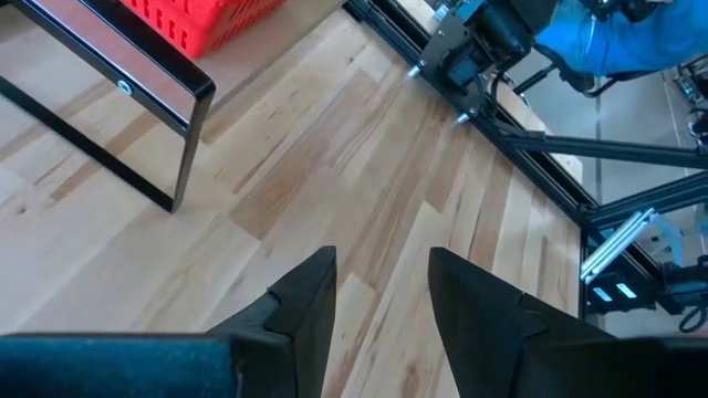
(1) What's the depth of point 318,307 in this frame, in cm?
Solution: ~7.4 centimeters.
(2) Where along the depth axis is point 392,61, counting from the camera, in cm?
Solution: ~52.9 centimeters.
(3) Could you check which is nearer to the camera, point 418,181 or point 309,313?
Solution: Point 309,313.
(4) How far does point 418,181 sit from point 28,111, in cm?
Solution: ~38.1 centimeters.
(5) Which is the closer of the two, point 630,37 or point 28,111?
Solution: Point 28,111.
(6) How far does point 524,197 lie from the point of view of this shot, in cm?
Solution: ~58.1 centimeters.
